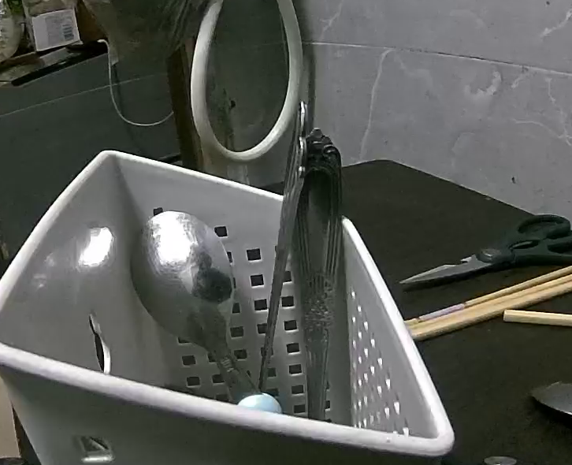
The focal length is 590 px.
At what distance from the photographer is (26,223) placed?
45.83 inches

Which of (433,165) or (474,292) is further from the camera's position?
(433,165)

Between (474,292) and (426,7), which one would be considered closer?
(474,292)

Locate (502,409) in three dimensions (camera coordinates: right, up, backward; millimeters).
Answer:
(124, -98, -307)

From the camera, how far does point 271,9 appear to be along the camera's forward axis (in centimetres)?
77.9

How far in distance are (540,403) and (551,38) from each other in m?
0.33

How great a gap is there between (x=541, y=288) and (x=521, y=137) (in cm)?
19.2

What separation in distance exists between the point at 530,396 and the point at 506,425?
31 millimetres

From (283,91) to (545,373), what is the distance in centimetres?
63.6

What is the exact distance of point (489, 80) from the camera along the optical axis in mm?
552

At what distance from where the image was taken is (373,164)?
2.376 ft

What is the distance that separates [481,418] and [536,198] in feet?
1.01

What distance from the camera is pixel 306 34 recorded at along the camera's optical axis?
839 millimetres

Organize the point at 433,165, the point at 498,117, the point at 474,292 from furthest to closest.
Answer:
the point at 433,165
the point at 498,117
the point at 474,292

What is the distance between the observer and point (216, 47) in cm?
85.9

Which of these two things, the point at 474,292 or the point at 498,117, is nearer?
the point at 474,292

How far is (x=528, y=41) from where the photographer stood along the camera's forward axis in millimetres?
491

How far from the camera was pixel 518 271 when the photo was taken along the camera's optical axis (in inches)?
17.57

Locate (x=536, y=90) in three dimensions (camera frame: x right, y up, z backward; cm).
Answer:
(23.3, 13.6, -50.2)

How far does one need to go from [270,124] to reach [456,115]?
1.166ft

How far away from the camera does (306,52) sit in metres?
0.85

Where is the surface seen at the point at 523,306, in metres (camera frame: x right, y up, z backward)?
(0.171, -0.050, -0.396)

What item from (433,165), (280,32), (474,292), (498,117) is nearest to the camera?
(474,292)
